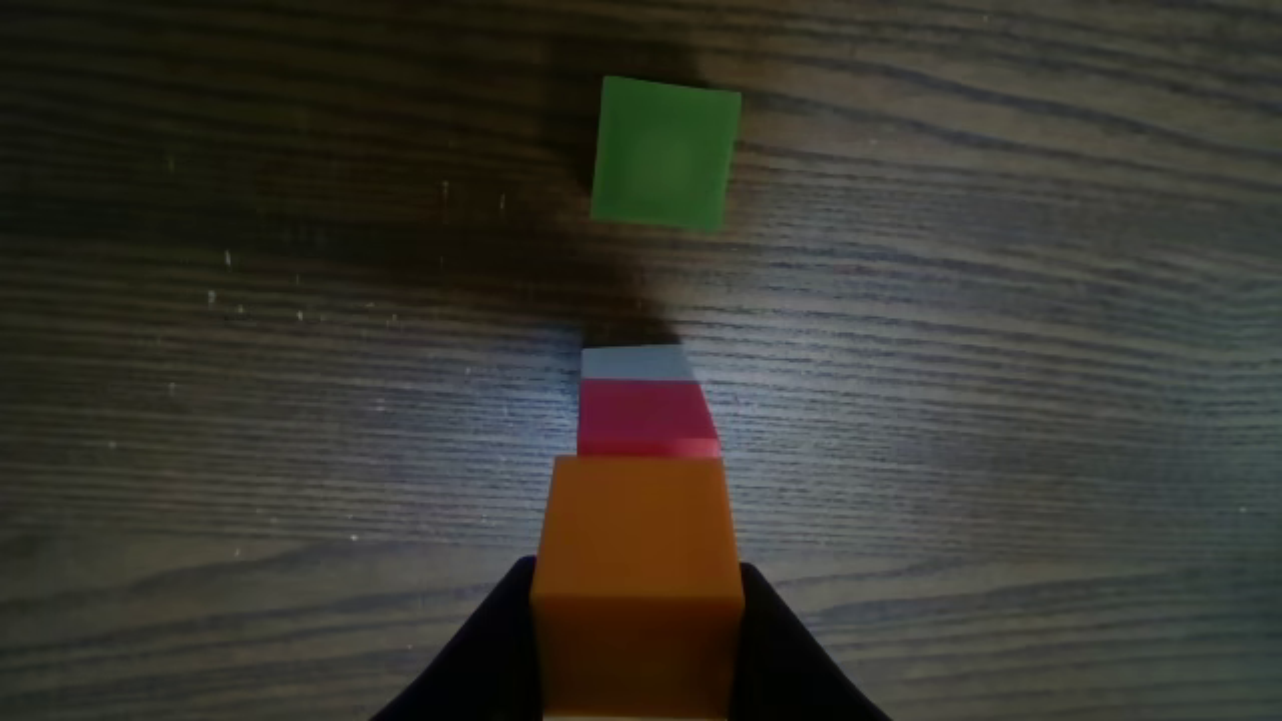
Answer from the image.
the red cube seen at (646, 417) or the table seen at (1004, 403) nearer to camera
That would be the red cube.
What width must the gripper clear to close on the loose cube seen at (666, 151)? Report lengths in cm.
Somewhere near 2.5 cm.
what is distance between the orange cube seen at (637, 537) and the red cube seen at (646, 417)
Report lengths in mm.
About 34 mm apart.
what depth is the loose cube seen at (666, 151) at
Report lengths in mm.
That's 122 mm.
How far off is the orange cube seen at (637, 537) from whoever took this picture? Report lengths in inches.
I'd estimate 3.4 in.
